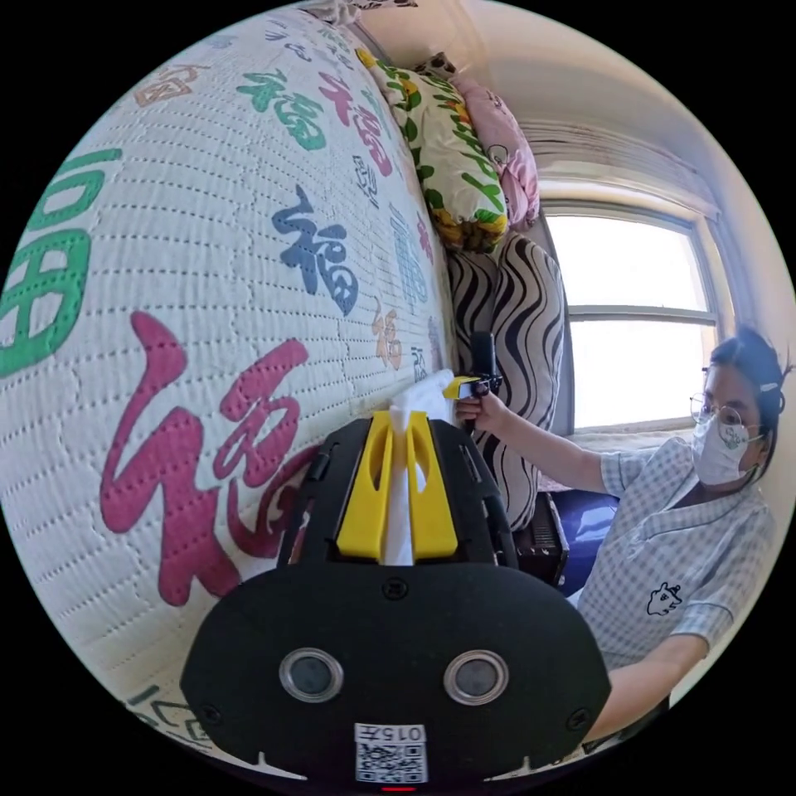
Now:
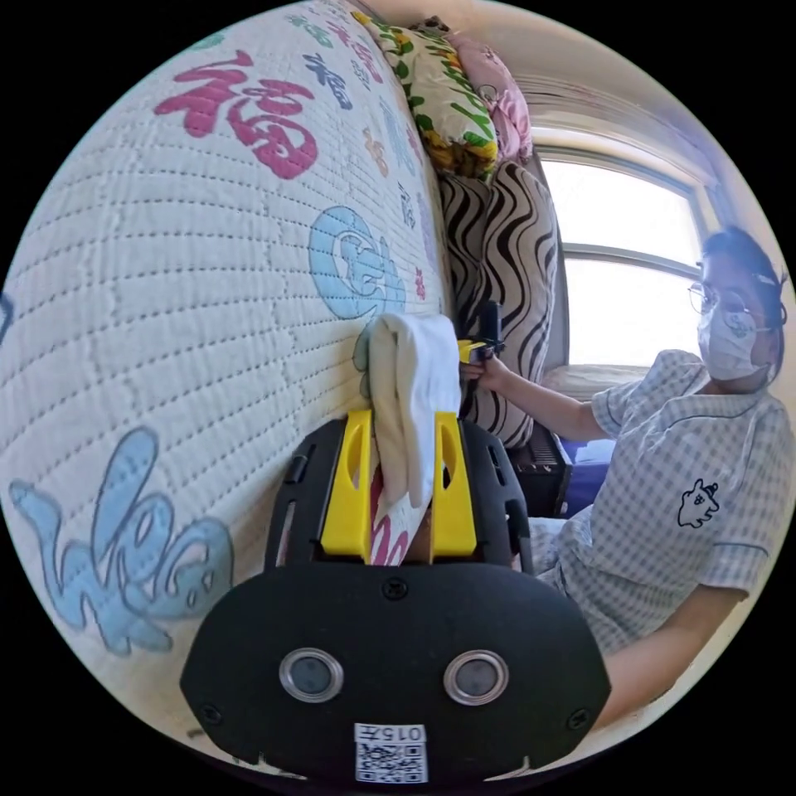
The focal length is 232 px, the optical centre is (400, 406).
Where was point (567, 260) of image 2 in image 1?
[574, 324]
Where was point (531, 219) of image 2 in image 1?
[540, 306]
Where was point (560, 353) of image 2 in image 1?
[564, 423]
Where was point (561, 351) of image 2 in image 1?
[566, 421]
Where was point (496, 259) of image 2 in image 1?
[504, 357]
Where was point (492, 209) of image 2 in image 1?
[502, 296]
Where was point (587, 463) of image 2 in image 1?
[585, 537]
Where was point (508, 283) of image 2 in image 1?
[515, 383]
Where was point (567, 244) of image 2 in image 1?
[574, 306]
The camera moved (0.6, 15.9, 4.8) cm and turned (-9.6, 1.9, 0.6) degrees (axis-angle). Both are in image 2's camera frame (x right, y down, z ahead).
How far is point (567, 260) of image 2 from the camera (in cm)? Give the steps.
Match in image 1: (574, 324)
Lens distortion: too large to triangulate
Depth by eye: about 92.0 cm
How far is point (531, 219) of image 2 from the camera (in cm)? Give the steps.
Match in image 1: (540, 306)
Lens distortion: too large to triangulate
Depth by eye: about 48.5 cm
